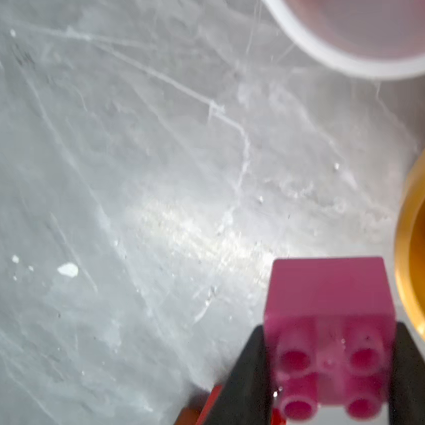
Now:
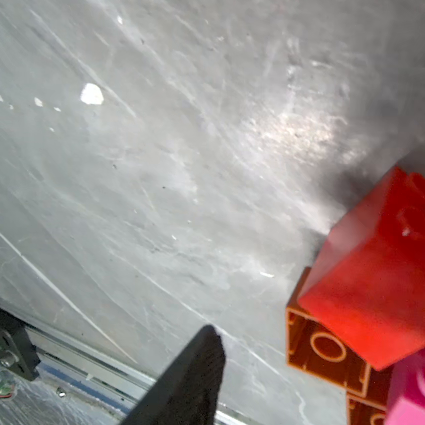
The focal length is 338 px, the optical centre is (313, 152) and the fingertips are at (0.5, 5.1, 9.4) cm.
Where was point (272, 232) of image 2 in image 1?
[164, 380]
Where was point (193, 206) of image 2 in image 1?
[112, 354]
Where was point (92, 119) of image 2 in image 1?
[59, 283]
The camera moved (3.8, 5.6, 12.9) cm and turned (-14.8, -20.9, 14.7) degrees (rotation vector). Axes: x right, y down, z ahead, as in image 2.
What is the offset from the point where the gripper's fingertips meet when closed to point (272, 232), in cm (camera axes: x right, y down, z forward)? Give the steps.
Match in image 1: (164, 380)
Lens distortion: small, but non-square pixels can throw off triangulation
Depth by eye ≈ 13.5 cm
Right of the camera ≈ -1.6 cm
Down from the camera ≈ 3.0 cm
Offset = (right, down, depth) − fingertips = (-1.6, 3.0, 13.5) − (0.5, 5.1, 9.4) = (-2.1, -2.1, 4.1) cm
Is that point where the fingertips would close? no
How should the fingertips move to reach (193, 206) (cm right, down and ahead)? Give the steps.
Match in image 1: (112, 354)
Lens distortion: small
Corrected for the turn = (112, 354) rotated by (14.8, 20.9, -14.7) degrees = (300, 256)
Disparity in x = 300 − 193 = 107 px
Pixels from centre = 300 − 313 = -13 px
Depth = (focal length × move right − pixels from centre × move ahead) ÷ disparity = (338 × 3.8 − (-13) × 12.9) ÷ 107 = (1284.4 − (-167.7)) ÷ 107 = 1452.1 ÷ 107 = 13.6 cm
Right of the camera ≈ -4.8 cm
Down from the camera ≈ 2.0 cm
Offset = (right, down, depth) − fingertips = (-4.8, 2.0, 13.6) − (0.5, 5.1, 9.4) = (-5.3, -3.1, 4.2) cm
Is that point where the fingertips would close? no
